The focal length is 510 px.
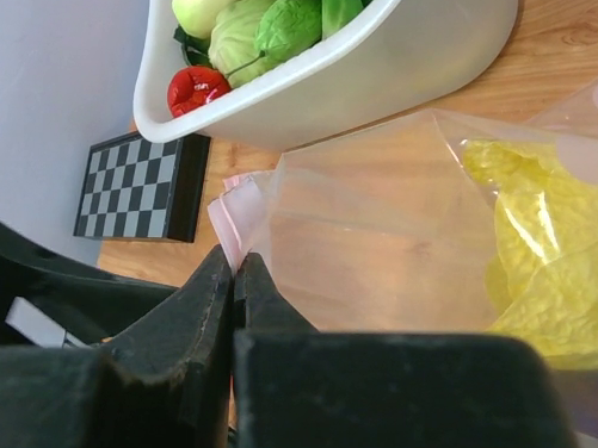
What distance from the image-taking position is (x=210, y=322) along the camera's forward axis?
9.2 centimetres

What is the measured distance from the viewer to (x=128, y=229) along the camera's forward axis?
0.691m

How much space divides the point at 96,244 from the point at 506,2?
2.353ft

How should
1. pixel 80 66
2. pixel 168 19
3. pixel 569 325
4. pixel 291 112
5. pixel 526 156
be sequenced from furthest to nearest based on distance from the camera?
pixel 80 66
pixel 168 19
pixel 291 112
pixel 526 156
pixel 569 325

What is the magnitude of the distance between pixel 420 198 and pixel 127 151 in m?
0.489

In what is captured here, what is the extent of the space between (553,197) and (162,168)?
470mm

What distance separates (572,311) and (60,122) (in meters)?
0.787

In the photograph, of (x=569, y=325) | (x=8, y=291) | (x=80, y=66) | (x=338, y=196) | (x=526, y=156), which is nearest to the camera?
(x=8, y=291)

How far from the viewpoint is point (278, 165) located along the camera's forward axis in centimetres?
52.1

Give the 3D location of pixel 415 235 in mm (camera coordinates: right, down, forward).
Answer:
(89, 8, 402)

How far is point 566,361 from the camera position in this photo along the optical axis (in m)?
0.287

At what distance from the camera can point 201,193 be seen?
641 millimetres

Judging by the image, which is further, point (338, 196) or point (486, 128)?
point (338, 196)

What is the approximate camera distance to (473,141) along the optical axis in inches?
14.68

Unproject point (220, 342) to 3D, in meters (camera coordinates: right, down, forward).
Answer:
(-0.014, 0.021, 0.091)

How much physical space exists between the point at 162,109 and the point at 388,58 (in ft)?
0.787

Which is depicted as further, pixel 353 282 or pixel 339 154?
pixel 339 154

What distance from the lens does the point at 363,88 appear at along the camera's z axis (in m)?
0.371

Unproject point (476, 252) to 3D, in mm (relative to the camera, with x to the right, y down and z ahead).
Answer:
(123, 19, 370)

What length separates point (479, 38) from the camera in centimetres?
35.1

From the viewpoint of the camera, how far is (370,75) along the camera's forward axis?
34.9 centimetres

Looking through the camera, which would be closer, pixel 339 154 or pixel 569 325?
pixel 569 325
